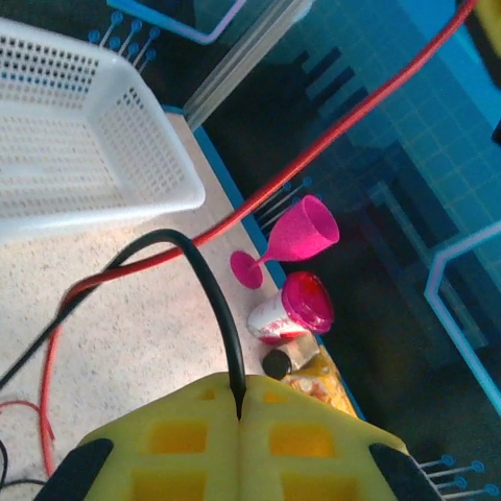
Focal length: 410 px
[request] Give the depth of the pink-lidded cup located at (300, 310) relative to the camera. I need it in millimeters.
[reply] 557
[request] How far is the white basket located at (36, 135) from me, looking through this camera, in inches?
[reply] 20.8
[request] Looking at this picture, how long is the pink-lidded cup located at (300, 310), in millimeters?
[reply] 122
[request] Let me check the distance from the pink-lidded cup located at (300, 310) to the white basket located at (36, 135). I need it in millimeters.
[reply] 421
